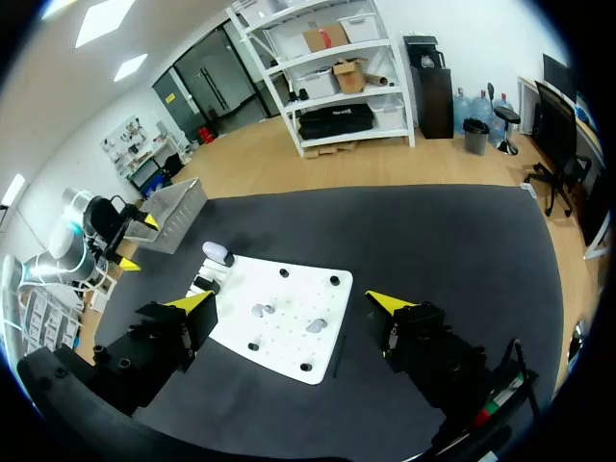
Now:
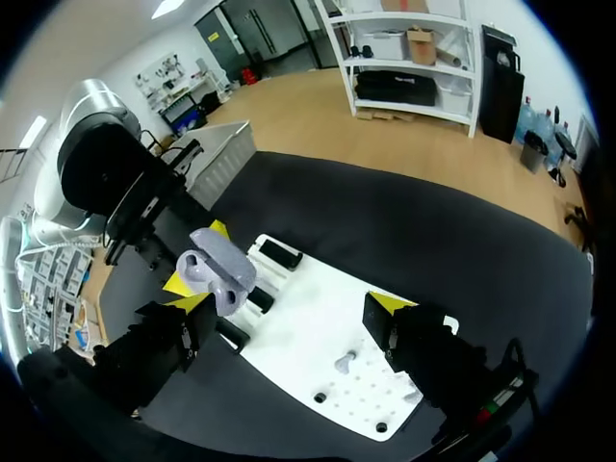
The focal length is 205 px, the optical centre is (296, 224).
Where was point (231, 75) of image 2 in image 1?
[190, 136]
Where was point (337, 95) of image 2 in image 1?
[285, 141]
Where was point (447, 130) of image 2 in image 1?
[388, 147]
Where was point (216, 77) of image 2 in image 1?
[176, 139]
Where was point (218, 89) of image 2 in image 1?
[179, 151]
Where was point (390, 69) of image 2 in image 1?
[327, 106]
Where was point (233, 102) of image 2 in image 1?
[194, 162]
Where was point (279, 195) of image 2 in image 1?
[222, 226]
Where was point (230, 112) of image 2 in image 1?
[192, 171]
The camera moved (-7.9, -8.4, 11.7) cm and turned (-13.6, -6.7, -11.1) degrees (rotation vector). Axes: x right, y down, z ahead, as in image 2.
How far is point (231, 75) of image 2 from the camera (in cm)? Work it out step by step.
Match in image 1: (190, 136)
Lens distortion: too large to triangulate
Estimated depth ≈ 355.6 cm
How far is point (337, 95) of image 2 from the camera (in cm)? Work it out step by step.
Match in image 1: (285, 141)
Lens distortion: too large to triangulate
Estimated depth ≈ 202.2 cm
